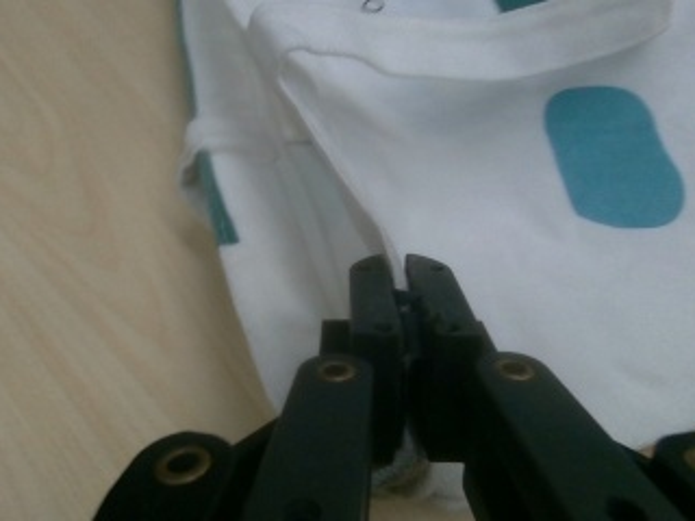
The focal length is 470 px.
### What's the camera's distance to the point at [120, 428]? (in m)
0.13 metres

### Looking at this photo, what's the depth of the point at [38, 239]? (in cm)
15 centimetres

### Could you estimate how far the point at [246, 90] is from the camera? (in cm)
18 centimetres

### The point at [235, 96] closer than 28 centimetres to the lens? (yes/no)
yes

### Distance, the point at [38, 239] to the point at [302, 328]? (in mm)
89 millimetres

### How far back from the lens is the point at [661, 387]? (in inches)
7 inches

